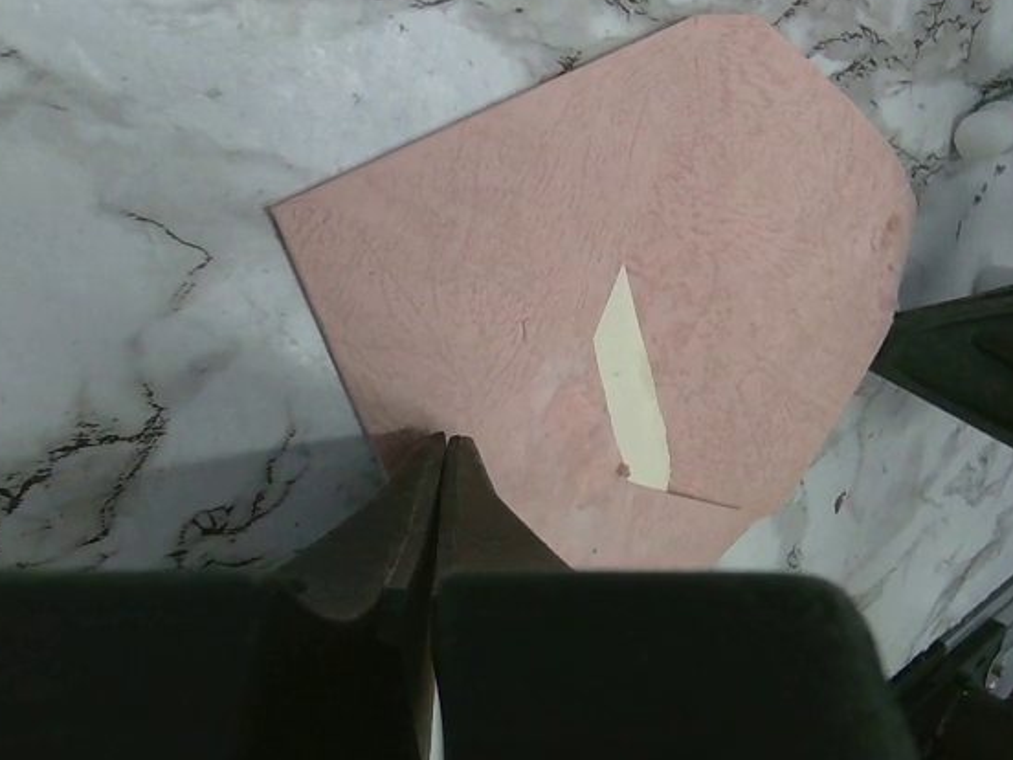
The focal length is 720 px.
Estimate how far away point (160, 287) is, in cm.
11.2
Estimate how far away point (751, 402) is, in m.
0.218
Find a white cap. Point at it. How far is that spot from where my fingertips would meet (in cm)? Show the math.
Where the fingertips would meet: at (445, 452), depth ≈ 14.9 cm
White cap: at (991, 131), depth ≈ 25.6 cm
Forward = object depth − fingertip depth = 25.6 − 14.9 = 10.7 cm
Right of the fingertips ≈ 19.2 cm
Down from the fingertips ≈ -10.2 cm
Straight-line distance = √(forward² + right² + down²) = √(10.7² + 19.2² + (-10.2)²) = 24.2 cm
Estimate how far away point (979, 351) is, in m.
0.225
